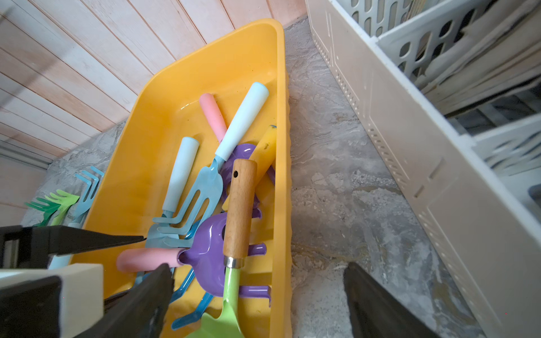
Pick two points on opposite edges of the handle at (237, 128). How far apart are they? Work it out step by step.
Real span ≈ 10.7 cm
Opposite edges: (220, 157), (263, 85)
Span in the image = √((263 − 220)² + (157 − 85)²) = 84 px
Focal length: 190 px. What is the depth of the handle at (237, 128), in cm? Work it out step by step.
Distance = focal length × real span ÷ span in the image = 190 × 10.7 ÷ 84 = 24.2 cm
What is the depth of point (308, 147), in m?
0.22
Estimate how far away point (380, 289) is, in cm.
7.3
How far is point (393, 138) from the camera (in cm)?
13.9
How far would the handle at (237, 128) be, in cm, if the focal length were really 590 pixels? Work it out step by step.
Distance = focal length × real span ÷ span in the image = 590 × 10.7 ÷ 84 = 75.2 cm
